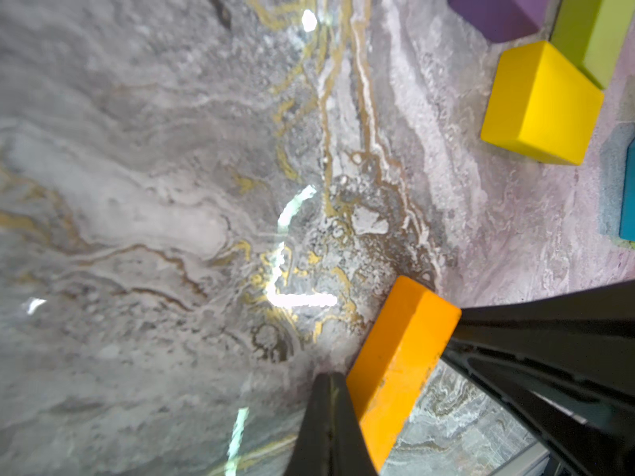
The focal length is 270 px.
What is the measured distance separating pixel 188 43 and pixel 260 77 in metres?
0.015

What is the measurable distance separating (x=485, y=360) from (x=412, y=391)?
34 mm

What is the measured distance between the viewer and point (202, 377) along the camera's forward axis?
7.5 cm

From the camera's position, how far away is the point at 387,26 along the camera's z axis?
7.2 cm

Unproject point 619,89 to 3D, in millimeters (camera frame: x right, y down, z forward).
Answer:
(180, -83, 149)

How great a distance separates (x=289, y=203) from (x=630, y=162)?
0.264m

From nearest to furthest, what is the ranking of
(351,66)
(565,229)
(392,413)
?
(351,66), (392,413), (565,229)

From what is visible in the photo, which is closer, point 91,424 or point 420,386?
point 91,424

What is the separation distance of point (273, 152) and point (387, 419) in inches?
3.69

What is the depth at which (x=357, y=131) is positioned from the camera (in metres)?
0.076

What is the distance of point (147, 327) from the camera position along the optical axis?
65 mm

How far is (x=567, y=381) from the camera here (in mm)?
79

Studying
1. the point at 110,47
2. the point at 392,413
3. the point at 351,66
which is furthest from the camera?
the point at 392,413

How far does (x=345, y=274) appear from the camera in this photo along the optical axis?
0.089 m

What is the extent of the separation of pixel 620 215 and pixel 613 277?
78 mm

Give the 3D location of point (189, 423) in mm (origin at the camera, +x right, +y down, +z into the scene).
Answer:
(-36, 49, 77)

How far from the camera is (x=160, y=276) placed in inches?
2.49

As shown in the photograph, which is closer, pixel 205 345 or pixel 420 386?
pixel 205 345

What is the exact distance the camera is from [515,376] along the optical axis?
99 mm

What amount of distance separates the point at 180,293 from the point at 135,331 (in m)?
0.012

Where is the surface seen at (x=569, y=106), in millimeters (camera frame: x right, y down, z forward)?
(99, -48, 100)

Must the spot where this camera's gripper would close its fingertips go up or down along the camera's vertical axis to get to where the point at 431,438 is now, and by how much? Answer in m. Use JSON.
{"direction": "down", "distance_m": 0.059}

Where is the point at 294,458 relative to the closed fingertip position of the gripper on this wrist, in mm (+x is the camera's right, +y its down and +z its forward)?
(-10, -2, -34)

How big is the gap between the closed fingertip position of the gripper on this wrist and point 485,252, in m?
0.094

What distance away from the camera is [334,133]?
7.3 cm

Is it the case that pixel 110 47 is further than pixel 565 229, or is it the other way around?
pixel 565 229

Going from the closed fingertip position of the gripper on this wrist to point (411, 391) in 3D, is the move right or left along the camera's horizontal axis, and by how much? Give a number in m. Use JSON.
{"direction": "right", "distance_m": 0.030}
